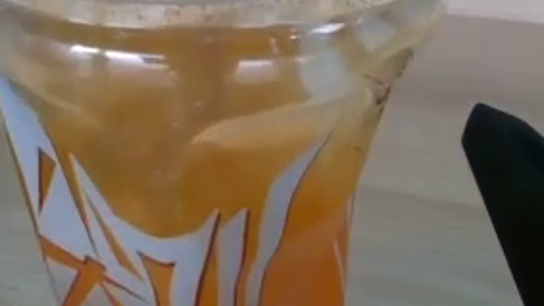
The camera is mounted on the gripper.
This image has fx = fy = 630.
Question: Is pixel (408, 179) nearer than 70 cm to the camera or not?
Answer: yes

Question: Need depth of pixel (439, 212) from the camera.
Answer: Pixel (439, 212) sits about 30 cm away.

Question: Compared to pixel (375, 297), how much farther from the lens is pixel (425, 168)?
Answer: Looks like 7 cm.

